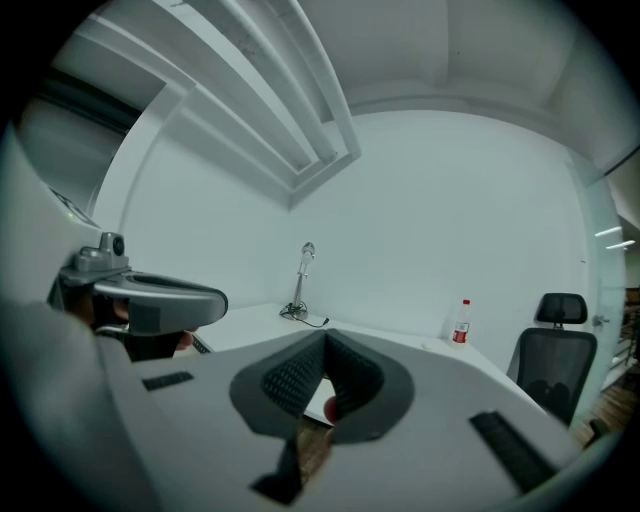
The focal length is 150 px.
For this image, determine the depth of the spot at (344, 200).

~94.9 centimetres

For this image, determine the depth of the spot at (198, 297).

~9.0 centimetres

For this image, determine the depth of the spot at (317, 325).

~72.1 centimetres

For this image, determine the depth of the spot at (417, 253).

~72.1 centimetres

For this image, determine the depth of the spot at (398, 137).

~85.2 centimetres

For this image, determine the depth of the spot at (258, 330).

~56.6 centimetres

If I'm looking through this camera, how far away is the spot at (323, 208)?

~100.5 centimetres

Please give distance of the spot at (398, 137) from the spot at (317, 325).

~132.8 centimetres

